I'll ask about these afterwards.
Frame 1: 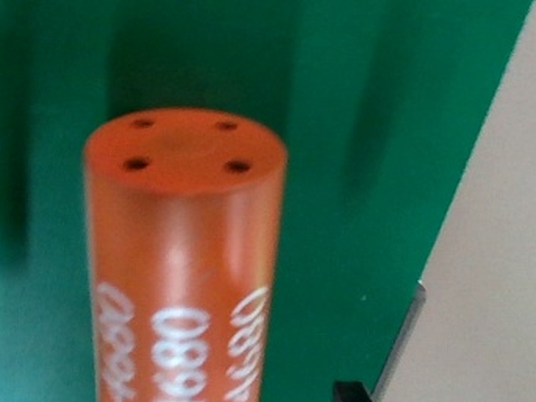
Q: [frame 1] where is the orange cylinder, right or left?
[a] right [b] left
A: b
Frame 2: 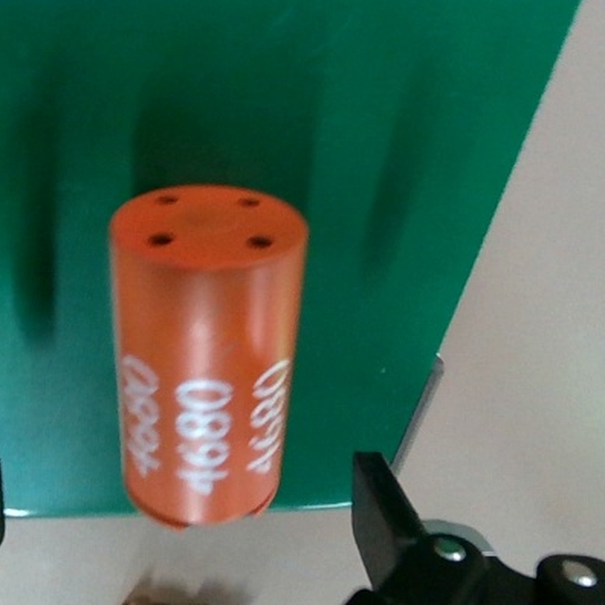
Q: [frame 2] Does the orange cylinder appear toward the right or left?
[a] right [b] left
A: b
